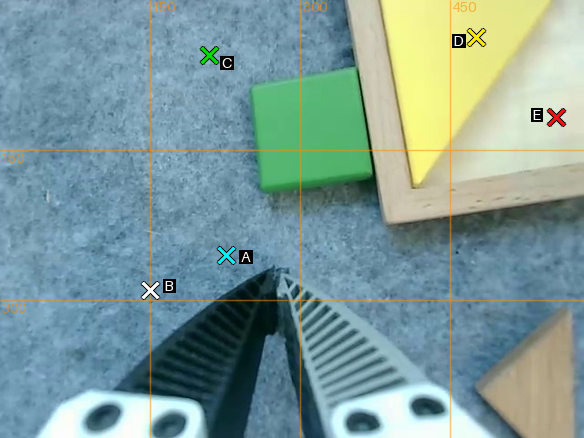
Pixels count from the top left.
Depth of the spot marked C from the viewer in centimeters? Around 14.0 cm.
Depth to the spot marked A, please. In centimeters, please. Approximately 13.4 cm.
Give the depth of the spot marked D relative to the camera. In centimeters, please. 12.0 cm.
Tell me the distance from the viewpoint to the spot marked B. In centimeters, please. Somewhere near 13.6 cm.
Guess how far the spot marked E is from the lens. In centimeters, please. About 12.3 cm from the camera.
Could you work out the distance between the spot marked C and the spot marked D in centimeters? Around 8.4 cm.
